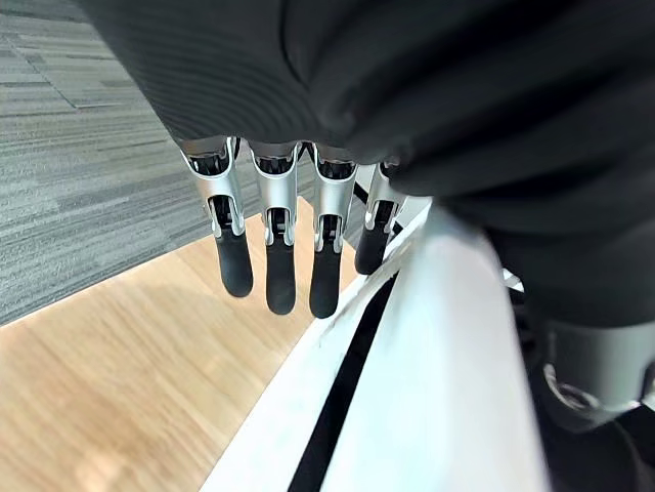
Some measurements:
distance camera to pixel [208, 150]: 10.2 cm
distance camera to the wall at pixel [440, 359]: 5.3 cm
distance camera to pixel [319, 110]: 6.8 cm
